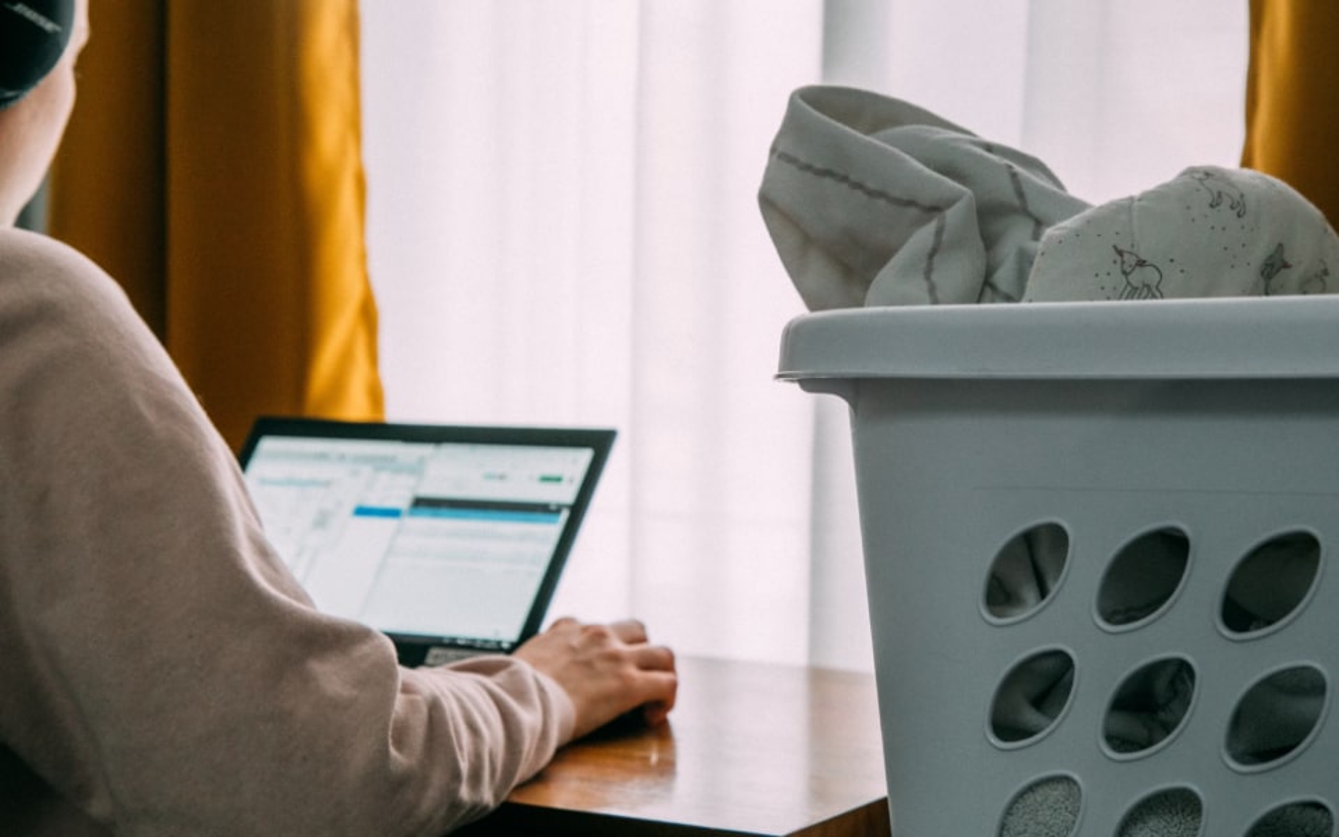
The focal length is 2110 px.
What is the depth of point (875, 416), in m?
1.062
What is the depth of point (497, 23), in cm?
225.0
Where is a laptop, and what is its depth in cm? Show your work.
Position in the image: (427, 523)
Endpoints: (254, 501), (572, 540)
Size in pixels = √((572 - 254)² + (540 - 501)²) = 320 px
Physical size ≈ 26.9 cm
Distance = focal length × physical size / size in pixels = 2110 × 26.9 / 320 = 177.4 cm
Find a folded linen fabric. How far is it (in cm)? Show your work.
Position in the image: (901, 204)
Endpoints: (765, 176), (1077, 212)
Size in pixels = √((1077 - 765)² + (212 - 176)²) = 314 px
Physical size ≈ 17.3 cm
Distance = focal length × physical size / size in pixels = 2110 × 17.3 / 314 = 116.3 cm
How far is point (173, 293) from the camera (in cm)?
223.1
